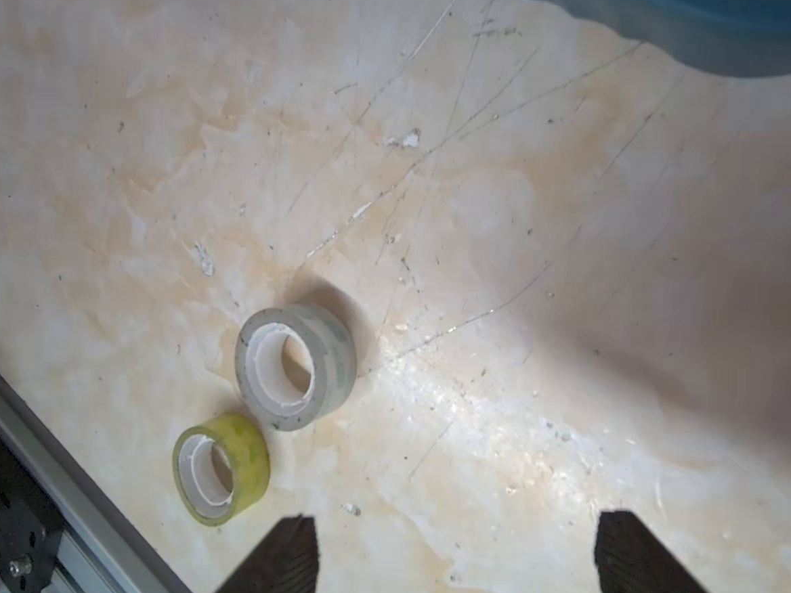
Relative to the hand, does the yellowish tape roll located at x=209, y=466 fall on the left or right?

left

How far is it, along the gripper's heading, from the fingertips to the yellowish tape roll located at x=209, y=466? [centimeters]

9.8 cm

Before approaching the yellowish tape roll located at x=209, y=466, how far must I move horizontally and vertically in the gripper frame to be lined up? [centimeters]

left by 11.5 cm, down by 7.8 cm

